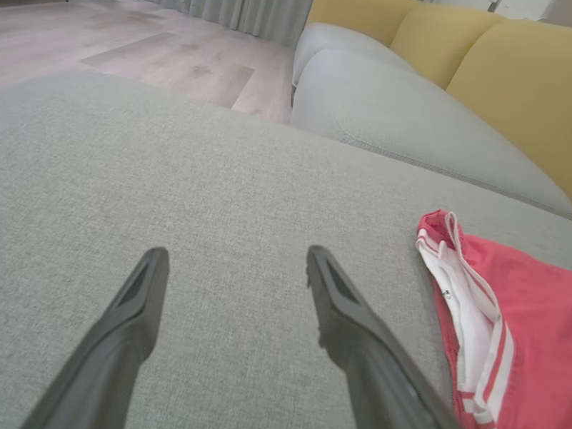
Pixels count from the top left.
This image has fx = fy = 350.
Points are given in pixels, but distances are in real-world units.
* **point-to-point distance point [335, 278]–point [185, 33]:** 301.7 centimeters.
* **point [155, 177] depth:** 27.7 centimeters.
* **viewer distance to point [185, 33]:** 264.6 centimeters.
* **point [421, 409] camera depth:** 6.3 centimeters.
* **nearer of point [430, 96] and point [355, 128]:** Point [355, 128].
